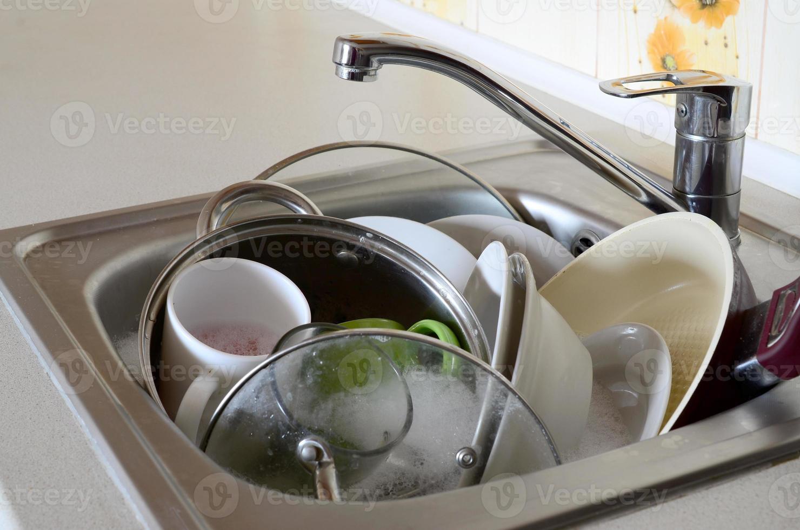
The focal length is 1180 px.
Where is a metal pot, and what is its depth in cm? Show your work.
Location: (316, 270)
Edge pixels: (177, 255), (462, 296)
Apparent size = √((462 − 177)² + (296 − 255)²) = 288 px
True size ≈ 20.5 cm
Depth = focal length × true size ÷ apparent size = 1180 × 20.5 ÷ 288 = 84.0 cm
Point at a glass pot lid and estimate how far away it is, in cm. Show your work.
Location: (375, 420)
Edge pixels: (212, 418), (543, 425)
Apparent size = √((543 − 212)² + (425 − 418)²) = 331 px
True size ≈ 19.1 cm
Depth = focal length × true size ÷ apparent size = 1180 × 19.1 ÷ 331 = 68.1 cm
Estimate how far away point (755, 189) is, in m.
1.04
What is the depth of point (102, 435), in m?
0.68
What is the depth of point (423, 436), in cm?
68.4
